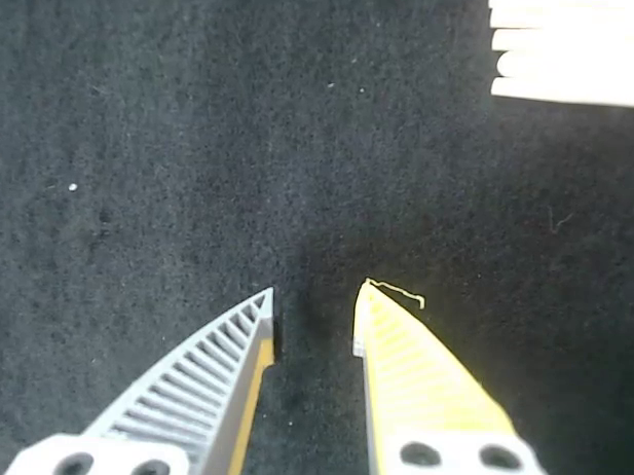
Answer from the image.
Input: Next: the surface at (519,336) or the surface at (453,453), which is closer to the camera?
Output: The surface at (453,453).
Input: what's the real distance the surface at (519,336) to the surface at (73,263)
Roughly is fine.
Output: 5 inches.
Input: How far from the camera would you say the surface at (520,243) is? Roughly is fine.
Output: 5 inches.
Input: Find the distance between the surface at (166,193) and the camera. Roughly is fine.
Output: 5 inches.
